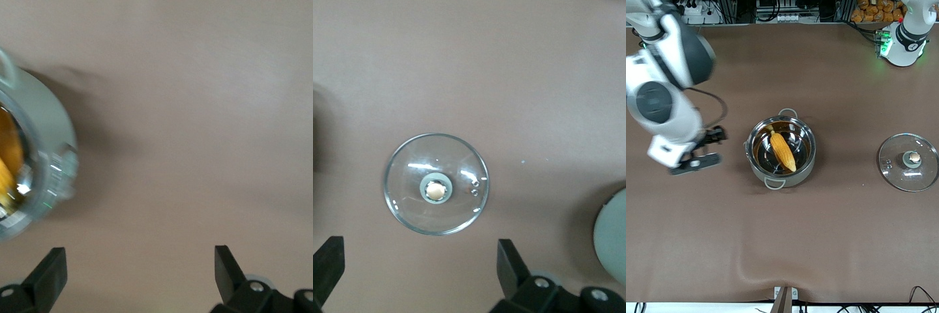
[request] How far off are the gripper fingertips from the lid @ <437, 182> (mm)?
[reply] 390 mm
